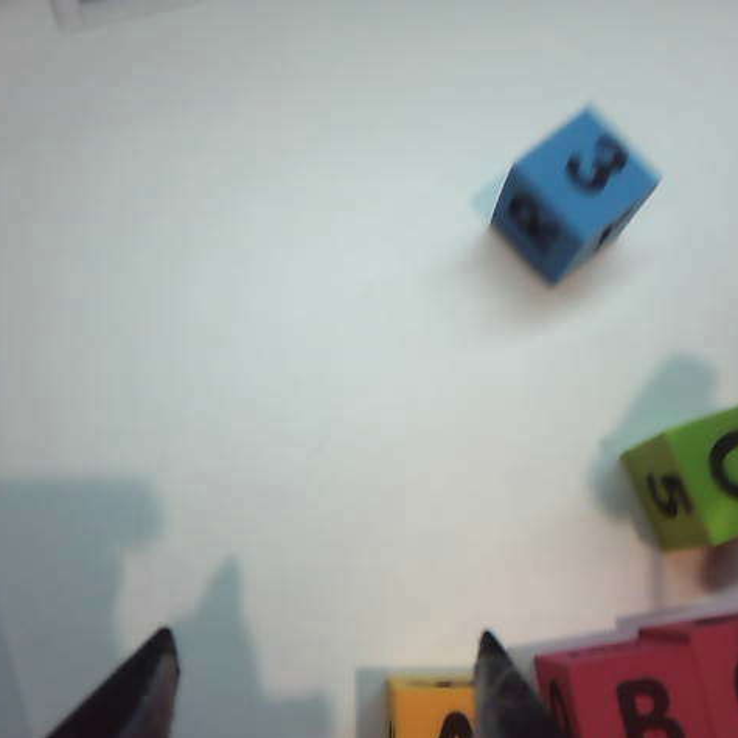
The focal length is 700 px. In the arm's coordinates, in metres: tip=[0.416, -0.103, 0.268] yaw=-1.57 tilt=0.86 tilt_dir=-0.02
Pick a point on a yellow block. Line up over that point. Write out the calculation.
Yellow block: pixel (431, 707)
Where the gripper would land: (356, 641)
Offset right in the picture ~ 0.030 m
Offset up in the picture ~ -0.022 m
Picture right, in the arm's axes = (cos(yaw), sin(yaw)) = (cos(-1.57), sin(-1.57)) = (0.001, -1.000)
Picture up, in the arm's axes = (-sin(yaw), cos(yaw)) = (1.000, 0.001)
Move = offset right * picture right + offset up * picture up = 0.030 * (0.001, -1.000) + (-0.022) * (1.000, 0.001) = (-0.022, -0.030) m
Target = tip + move = (0.416, -0.103) + (-0.022, -0.030) = (0.394, -0.133) m
Distance to move = sqrt((-0.022)**2 + (-0.030)**2) = 0.037 m
Lined up before the move (within 0.02 m)? 0.037 >= 0.02, so no
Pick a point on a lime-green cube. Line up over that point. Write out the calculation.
Lime-green cube: pixel (720, 474)
Where the gripper would land: (356, 641)
Offset right in the picture ~ 0.150 m
Offset up in the picture ~ 0.069 m
Picture right, in the arm's axes = (cos(yaw), sin(yaw)) = (cos(-1.57), sin(-1.57)) = (0.001, -1.000)
Picture up, in the arm's axes = (-sin(yaw), cos(yaw)) = (1.000, 0.001)
Move = offset right * picture right + offset up * picture up = 0.150 * (0.001, -1.000) + 0.069 * (1.000, 0.001) = (0.069, -0.150) m
Target = tip + move = (0.416, -0.103) + (0.069, -0.150) = (0.485, -0.253) m
Distance to move = sqrt(0.069**2 + (-0.150)**2) = 0.165 m
Lined up before the move (within 0.02 m)? 0.165 >= 0.02, so no
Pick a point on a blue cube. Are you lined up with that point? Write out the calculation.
Blue cube: pixel (569, 198)
Where the gripper would land: (356, 641)
Offset right in the picture ~ 0.091 m
Offset up in the picture ~ 0.193 m
Picture right, in the arm's axes = (cos(yaw), sin(yaw)) = (cos(-1.57), sin(-1.57)) = (0.001, -1.000)
Picture up, in the arm's axes = (-sin(yaw), cos(yaw)) = (1.000, 0.001)
Move = offset right * picture right + offset up * picture up = 0.091 * (0.001, -1.000) + 0.193 * (1.000, 0.001) = (0.193, -0.091) m
Target = tip + move = (0.416, -0.103) + (0.193, -0.091) = (0.609, -0.194) m
Distance to move = sqrt(0.193**2 + (-0.091)**2) = 0.213 m
Lined up (within 0.02 m)? 0.213 >= 0.02, so no
